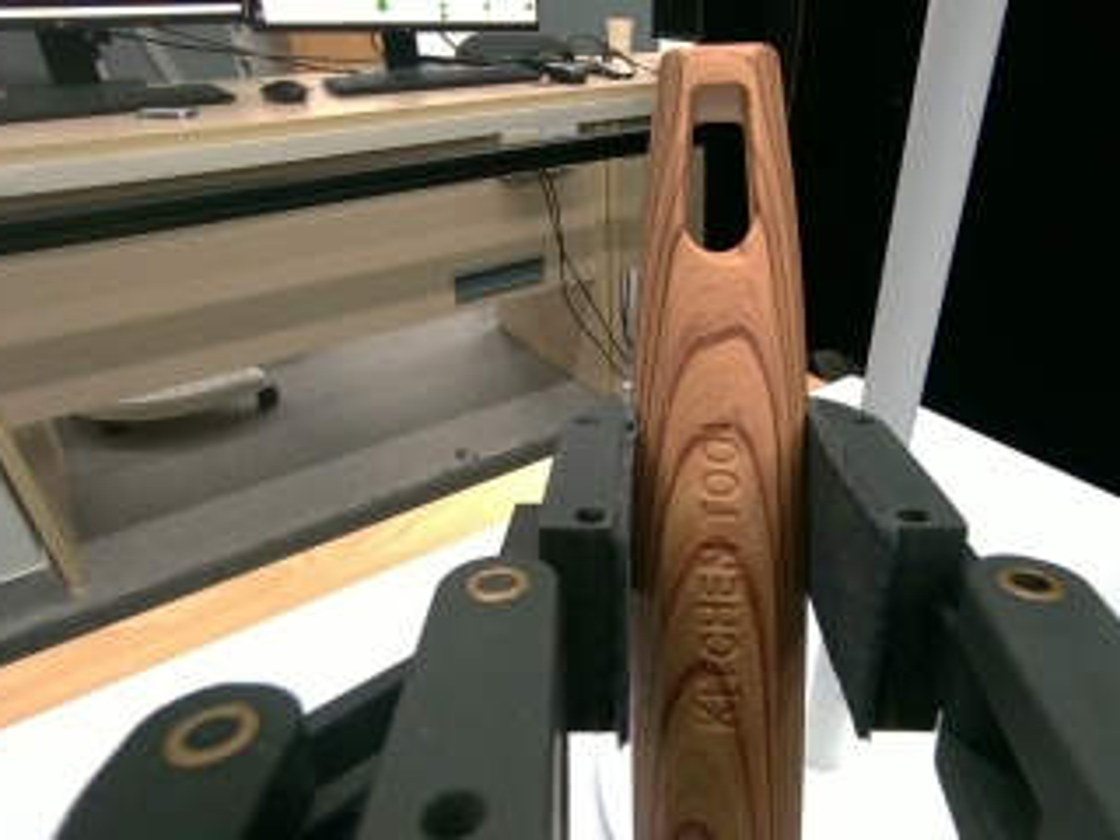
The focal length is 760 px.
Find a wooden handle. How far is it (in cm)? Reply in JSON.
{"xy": [722, 348], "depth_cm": 9.3}
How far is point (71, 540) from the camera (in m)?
1.32
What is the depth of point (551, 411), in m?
1.86
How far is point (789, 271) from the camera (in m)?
0.10
